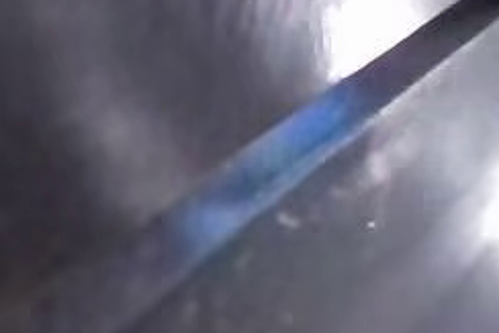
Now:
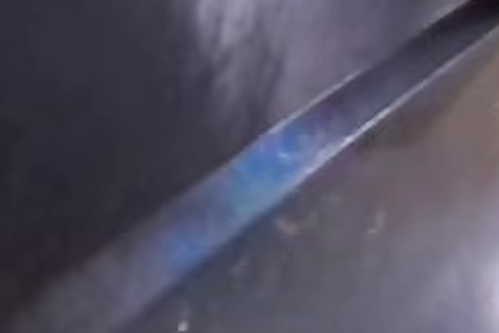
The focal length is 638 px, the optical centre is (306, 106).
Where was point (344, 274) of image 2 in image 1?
moved
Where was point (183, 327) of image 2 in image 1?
moved
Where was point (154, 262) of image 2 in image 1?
moved
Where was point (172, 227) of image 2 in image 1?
moved
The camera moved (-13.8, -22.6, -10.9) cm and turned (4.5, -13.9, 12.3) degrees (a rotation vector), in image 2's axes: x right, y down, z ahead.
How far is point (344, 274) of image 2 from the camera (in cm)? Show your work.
Same point in image 1: it moved, so can't triangulate
Estimated depth ≈ 8.0 cm
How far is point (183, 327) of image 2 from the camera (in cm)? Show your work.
Same point in image 1: it moved, so can't triangulate
Estimated depth ≈ 6.5 cm
